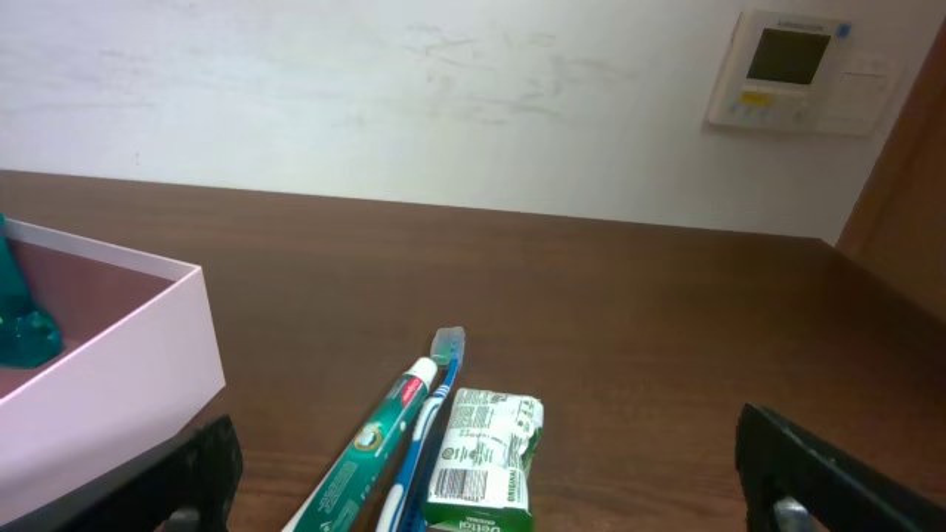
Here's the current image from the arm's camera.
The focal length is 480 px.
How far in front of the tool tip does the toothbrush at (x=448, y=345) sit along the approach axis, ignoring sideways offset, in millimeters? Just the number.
233

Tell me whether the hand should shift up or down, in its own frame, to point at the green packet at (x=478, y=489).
down

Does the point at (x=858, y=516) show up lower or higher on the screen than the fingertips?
lower

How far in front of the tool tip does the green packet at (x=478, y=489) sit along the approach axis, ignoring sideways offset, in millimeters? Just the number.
98

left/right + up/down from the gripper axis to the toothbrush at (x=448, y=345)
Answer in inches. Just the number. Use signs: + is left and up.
0.7, -5.3

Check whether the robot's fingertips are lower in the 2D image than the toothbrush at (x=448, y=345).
yes

